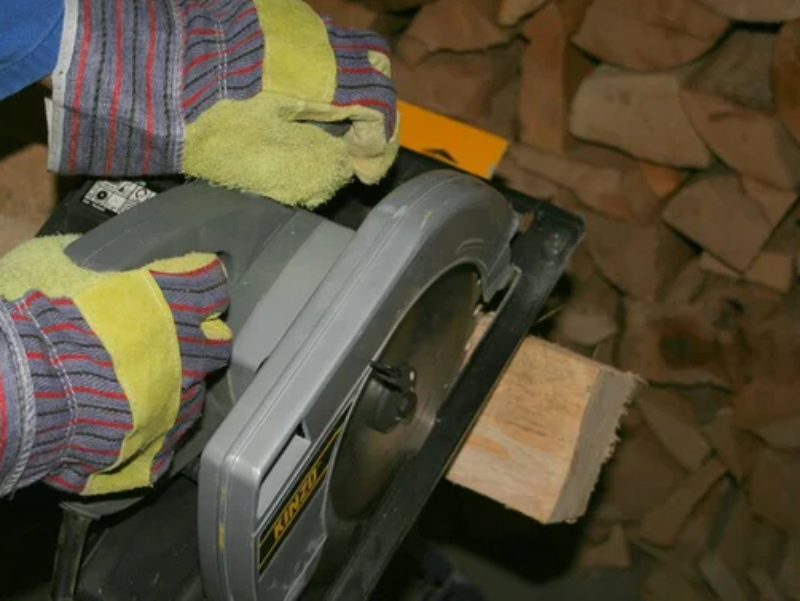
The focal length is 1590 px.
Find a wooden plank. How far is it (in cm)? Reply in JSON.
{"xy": [545, 432], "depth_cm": 87.2}
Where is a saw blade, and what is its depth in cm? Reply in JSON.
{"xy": [373, 420], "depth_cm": 73.3}
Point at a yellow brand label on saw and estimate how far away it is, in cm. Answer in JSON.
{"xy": [298, 496], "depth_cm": 70.0}
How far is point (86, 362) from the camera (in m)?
0.661
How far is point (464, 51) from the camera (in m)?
1.244
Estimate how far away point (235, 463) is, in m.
0.647
